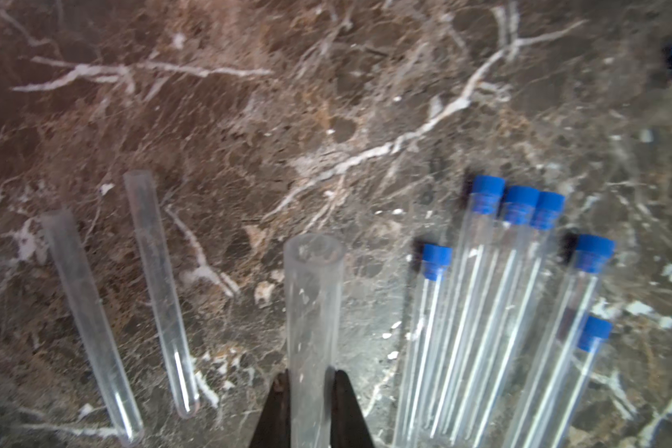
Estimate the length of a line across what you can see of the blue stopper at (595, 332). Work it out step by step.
Real size ≈ 2.0 cm
Edge pixels: (588, 351), (601, 319)
Size in the image = √((601 - 588)² + (351 - 319)²) = 35 px
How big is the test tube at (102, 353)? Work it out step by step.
Real size ≈ 15.6 cm
Edge pixels: (54, 211), (133, 445)
Size in the image = √((133 - 54)² + (445 - 211)²) = 247 px
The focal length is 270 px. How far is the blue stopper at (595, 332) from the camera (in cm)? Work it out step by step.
Depth = focal length · real size / size in the image = 270 · 2.0 / 35 = 15.4 cm
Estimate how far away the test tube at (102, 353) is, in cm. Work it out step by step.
Depth = focal length · real size / size in the image = 270 · 15.6 / 247 = 17.1 cm
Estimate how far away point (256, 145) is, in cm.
17.6
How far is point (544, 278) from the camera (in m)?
0.175
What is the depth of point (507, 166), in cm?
17.4
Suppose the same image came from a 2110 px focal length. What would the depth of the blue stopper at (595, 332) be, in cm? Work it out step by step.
Depth = focal length · real size / size in the image = 2110 · 2.0 / 35 = 120.6 cm
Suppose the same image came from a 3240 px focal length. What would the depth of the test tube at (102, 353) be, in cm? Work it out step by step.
Depth = focal length · real size / size in the image = 3240 · 15.6 / 247 = 204.6 cm
